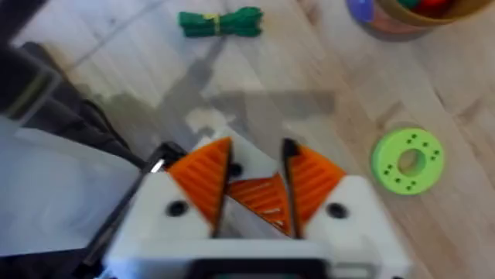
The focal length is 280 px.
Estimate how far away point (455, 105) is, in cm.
37.5
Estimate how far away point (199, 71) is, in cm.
36.0
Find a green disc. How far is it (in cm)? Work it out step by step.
Position in the image: (410, 181)
Endpoints: (384, 185), (433, 135)
Size in pixels = √((433 - 384)² + (185 - 135)²) = 70 px
True size ≈ 8.9 cm
Distance = focal length · true size / size in pixels = 280 · 8.9 / 70 = 35.6 cm
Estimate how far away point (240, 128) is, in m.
0.371
